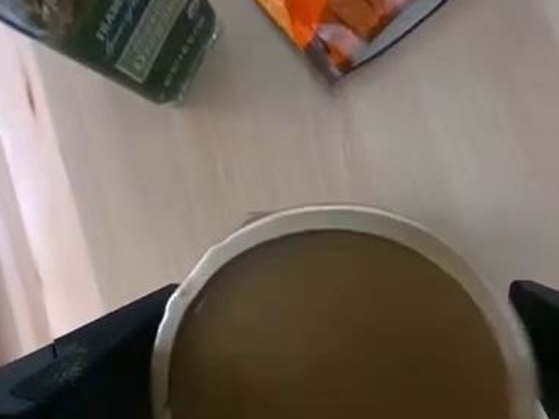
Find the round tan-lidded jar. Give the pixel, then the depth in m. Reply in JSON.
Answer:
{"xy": [342, 356], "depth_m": 0.080}

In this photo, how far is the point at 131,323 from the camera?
8.4 cm

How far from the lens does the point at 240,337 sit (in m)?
0.083

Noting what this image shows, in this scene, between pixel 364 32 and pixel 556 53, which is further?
pixel 556 53

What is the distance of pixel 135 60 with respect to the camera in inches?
6.14

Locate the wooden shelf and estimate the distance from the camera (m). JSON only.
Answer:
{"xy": [544, 169], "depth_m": 0.302}

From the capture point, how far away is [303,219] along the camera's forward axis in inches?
3.11

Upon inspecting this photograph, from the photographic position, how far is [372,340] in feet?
0.261

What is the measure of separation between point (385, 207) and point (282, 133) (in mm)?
48

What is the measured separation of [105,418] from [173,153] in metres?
0.136

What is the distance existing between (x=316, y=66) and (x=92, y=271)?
12.0cm

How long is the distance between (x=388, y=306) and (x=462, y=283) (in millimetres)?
12

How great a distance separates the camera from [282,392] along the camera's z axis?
0.082 m

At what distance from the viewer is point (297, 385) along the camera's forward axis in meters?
0.081

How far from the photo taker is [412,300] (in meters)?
0.078

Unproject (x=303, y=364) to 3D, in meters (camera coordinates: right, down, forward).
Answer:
(0.004, 0.026, 0.081)

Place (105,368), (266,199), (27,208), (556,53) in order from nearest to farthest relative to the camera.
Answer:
(105,368) → (266,199) → (556,53) → (27,208)

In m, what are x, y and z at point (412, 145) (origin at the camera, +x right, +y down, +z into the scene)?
(0.049, -0.023, 0.176)

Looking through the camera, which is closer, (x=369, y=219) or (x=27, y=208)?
(x=369, y=219)
